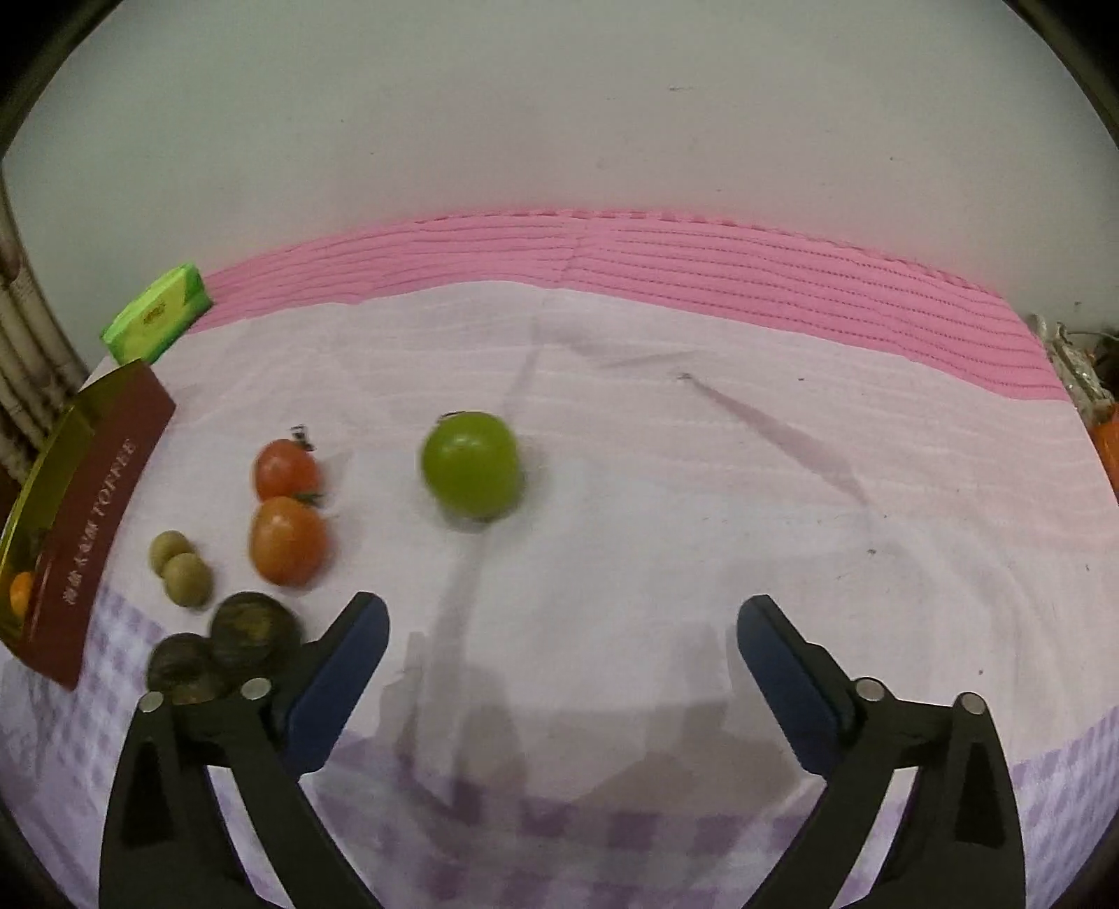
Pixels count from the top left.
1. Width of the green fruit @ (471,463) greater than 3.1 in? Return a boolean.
False
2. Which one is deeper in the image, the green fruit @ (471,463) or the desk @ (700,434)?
desk
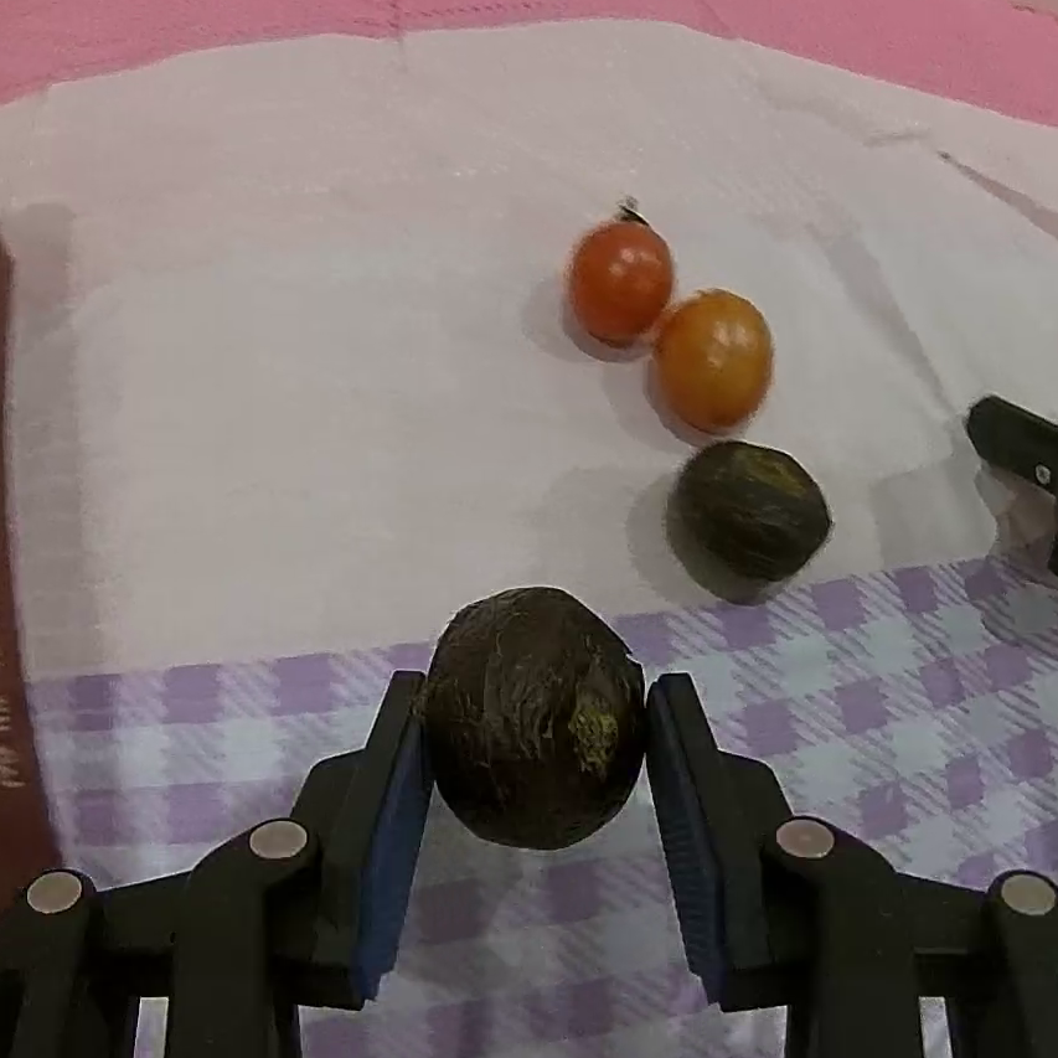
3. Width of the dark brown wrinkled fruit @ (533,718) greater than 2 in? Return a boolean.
False
